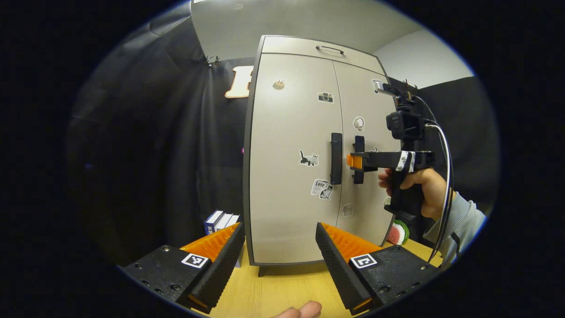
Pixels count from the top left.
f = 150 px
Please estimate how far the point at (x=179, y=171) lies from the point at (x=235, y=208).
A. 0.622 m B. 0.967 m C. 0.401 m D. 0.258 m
C
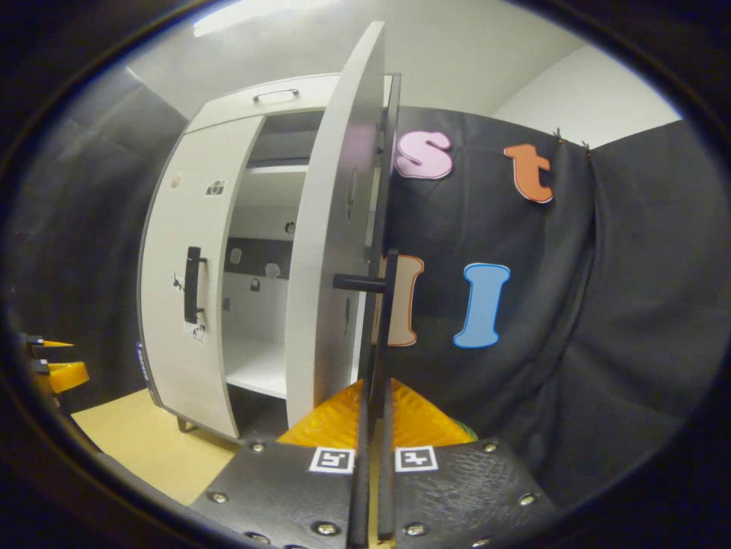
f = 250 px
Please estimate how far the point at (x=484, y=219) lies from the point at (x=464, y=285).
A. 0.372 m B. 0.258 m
B
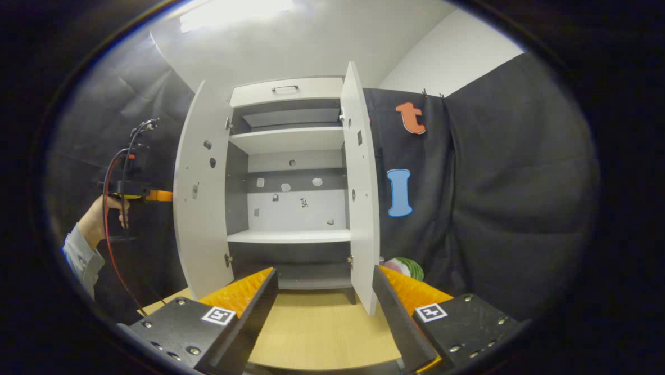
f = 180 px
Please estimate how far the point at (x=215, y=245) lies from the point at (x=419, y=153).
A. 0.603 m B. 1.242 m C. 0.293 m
B
